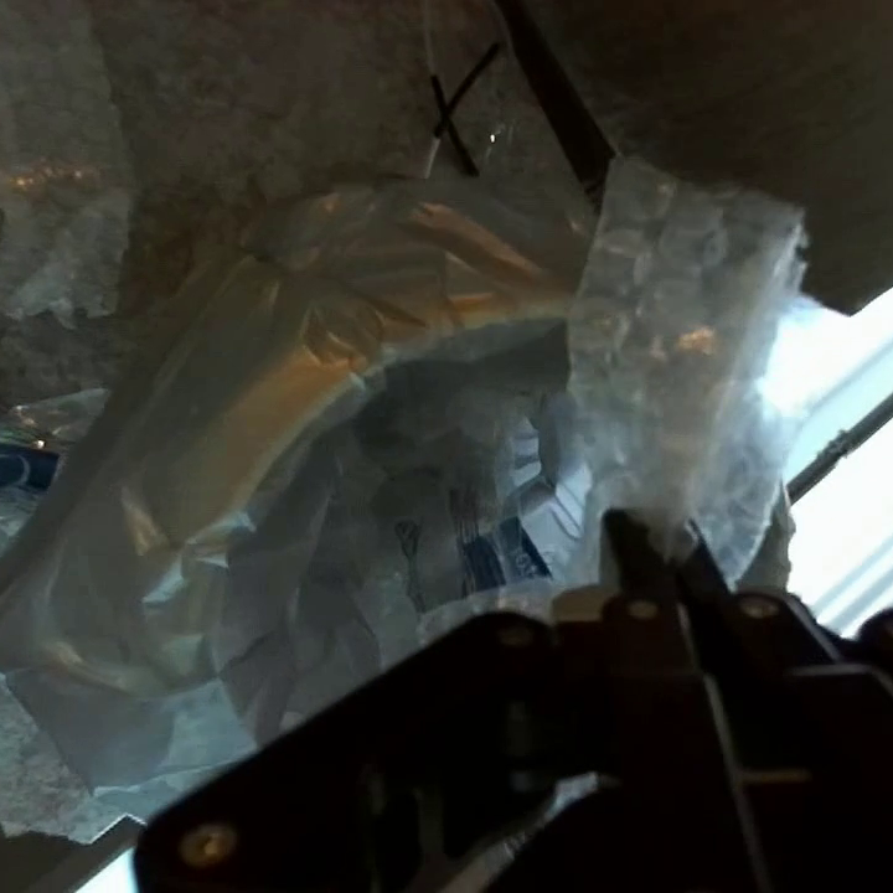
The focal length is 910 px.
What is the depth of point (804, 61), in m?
0.452
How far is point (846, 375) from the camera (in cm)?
67.5
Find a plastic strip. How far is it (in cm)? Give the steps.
Position in the image: (676, 335)
Edges: (663, 531), (697, 186)
Size in the image = √((697 - 663)² + (531 - 186)²) = 347 px
True size ≈ 6.3 cm
Depth = focal length · true size / size in the image = 910 · 6.3 / 347 = 16.5 cm
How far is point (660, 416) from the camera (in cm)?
16.5
